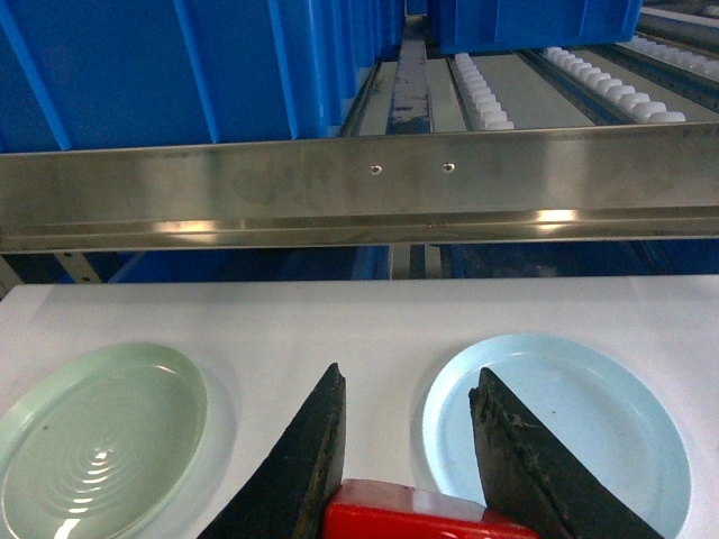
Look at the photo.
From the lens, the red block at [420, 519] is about 70 mm away.
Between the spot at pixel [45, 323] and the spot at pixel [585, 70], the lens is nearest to the spot at pixel [45, 323].
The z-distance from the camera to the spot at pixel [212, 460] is 353 mm.
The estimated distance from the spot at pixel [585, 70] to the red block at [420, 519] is 707 mm.
